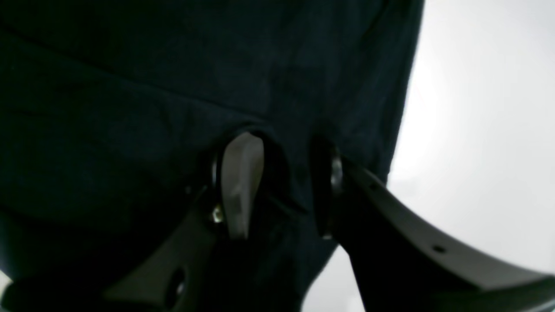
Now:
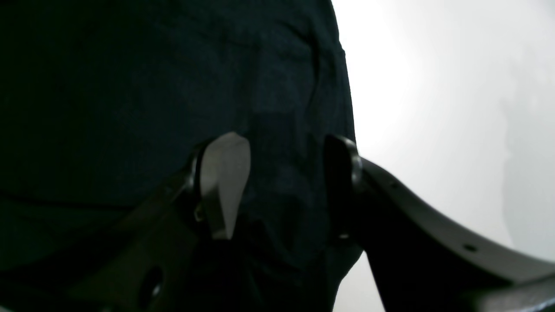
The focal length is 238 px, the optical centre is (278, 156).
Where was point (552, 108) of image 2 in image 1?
out of view
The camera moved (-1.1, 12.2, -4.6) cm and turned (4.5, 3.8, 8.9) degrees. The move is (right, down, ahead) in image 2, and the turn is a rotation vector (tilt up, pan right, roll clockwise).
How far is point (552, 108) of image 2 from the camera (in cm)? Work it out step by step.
In image 1: out of view, so can't triangulate
Estimated depth ≈ 28.4 cm
